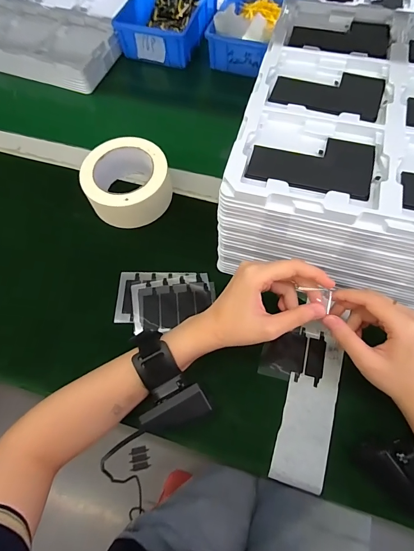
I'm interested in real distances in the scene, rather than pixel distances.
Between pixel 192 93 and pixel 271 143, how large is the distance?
38.9cm

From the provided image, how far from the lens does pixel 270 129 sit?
1.054ft

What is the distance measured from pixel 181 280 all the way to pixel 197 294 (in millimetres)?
26

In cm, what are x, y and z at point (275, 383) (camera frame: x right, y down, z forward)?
(7.3, 11.5, 35.7)

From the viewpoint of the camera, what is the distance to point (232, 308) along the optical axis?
0.980ft

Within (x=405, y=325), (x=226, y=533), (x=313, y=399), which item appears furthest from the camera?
(x=226, y=533)

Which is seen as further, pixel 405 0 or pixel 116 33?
pixel 405 0

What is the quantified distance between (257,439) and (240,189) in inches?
9.66

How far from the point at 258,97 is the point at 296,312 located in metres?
0.212

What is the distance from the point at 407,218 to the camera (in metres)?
0.265

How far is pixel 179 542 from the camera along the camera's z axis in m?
0.453

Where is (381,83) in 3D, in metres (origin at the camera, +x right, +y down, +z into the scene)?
(0.181, -0.200, 0.348)

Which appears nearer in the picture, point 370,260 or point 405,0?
point 370,260

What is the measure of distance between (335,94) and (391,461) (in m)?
0.350

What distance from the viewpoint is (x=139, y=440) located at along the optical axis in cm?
99.5

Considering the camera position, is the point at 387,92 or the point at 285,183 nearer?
the point at 285,183

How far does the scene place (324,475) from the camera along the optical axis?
1.052ft

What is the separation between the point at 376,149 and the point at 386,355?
7.29 inches

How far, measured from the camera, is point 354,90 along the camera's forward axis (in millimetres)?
345

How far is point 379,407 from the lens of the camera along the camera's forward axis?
0.331 m

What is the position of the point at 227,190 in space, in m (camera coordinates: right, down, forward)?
(0.018, -0.073, 0.290)

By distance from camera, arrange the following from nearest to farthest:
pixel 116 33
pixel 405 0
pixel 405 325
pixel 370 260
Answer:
pixel 405 325
pixel 370 260
pixel 116 33
pixel 405 0

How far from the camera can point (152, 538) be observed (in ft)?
1.525
